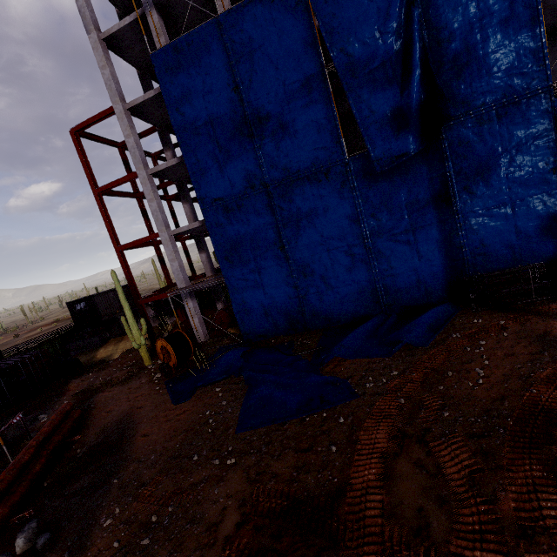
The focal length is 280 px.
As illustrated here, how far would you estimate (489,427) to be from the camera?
636cm

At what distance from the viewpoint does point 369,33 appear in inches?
457

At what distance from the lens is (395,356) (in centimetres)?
1039

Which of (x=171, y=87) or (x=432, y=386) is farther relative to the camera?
(x=171, y=87)

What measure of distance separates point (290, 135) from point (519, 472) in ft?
45.7

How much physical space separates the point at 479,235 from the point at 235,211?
38.4 ft

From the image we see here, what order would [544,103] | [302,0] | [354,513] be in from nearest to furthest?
[354,513] → [544,103] → [302,0]

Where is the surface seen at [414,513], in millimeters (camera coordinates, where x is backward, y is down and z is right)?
(-5203, 4382, 2545)

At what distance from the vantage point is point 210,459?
8.01m

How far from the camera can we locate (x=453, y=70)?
37.6ft

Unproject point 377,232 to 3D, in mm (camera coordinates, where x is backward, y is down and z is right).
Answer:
(-13500, -2215, 4788)

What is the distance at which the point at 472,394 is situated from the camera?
747 centimetres

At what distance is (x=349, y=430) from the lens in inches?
298

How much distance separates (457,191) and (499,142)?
235cm

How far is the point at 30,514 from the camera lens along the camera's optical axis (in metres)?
7.95

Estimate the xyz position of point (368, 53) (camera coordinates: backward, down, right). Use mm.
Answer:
(-11758, -9498, 3803)

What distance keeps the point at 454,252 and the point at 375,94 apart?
791 cm

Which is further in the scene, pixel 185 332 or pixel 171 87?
pixel 185 332

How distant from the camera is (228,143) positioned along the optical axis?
1417cm

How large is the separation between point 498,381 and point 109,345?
2732 centimetres

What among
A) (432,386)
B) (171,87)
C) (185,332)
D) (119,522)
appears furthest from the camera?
(185,332)

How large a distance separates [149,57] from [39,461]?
76.8ft

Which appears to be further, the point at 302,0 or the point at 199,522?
the point at 302,0
